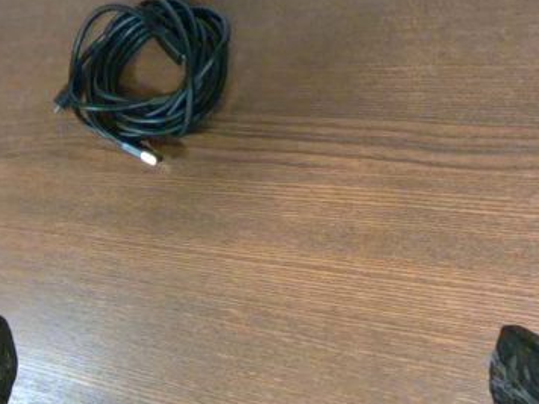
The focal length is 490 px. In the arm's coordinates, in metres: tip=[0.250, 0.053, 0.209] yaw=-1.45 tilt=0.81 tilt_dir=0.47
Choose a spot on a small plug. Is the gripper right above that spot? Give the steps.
Small plug: pixel (138, 152)
Going straight down, the gripper lands at: (382, 334)
Gap right in the picture ~ -0.172 m
Gap up in the picture ~ 0.132 m
Picture right, in the arm's axes = (cos(yaw), sin(yaw)) = (cos(-1.45), sin(-1.45)) = (0.121, -0.993)
Picture up, in the arm's axes = (-sin(yaw), cos(yaw)) = (0.993, 0.121)
Move = gap right * picture right + gap up * picture up = -0.172 * (0.121, -0.993) + 0.132 * (0.993, 0.121) = (0.110, 0.187) m
New position = tip + move = (0.250, 0.053) + (0.110, 0.187) = (0.360, 0.240) m
Distance to move = sqrt(0.110**2 + 0.187**2) = 0.217 m
Lined up (within 0.02 m)? 0.217 >= 0.02, so no
